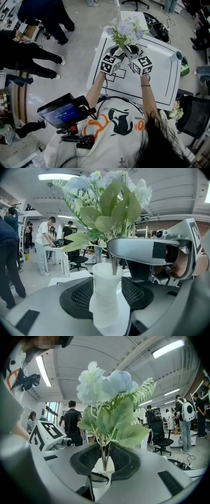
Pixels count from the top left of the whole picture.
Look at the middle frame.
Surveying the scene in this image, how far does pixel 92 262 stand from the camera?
234.5cm

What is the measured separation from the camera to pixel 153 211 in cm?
169.5

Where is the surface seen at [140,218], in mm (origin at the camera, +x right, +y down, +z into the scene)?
(1738, -1636, 2152)

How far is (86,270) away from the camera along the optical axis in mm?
1027

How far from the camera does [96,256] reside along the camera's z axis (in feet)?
6.73

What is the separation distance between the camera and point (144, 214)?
2083mm

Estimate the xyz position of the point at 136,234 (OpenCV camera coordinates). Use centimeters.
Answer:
(177.6, -95.8, 273.6)

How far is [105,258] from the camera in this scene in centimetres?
260.0

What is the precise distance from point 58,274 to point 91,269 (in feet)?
3.49

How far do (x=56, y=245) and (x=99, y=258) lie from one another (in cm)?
145.7

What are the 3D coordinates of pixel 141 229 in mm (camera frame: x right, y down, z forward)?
(1548, -946, 2023)

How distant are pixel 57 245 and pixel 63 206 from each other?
276.6 centimetres

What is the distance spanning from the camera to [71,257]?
1.40 metres

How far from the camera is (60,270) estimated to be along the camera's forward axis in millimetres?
1506

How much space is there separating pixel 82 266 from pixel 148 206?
3473mm

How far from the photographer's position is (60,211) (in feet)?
8.71
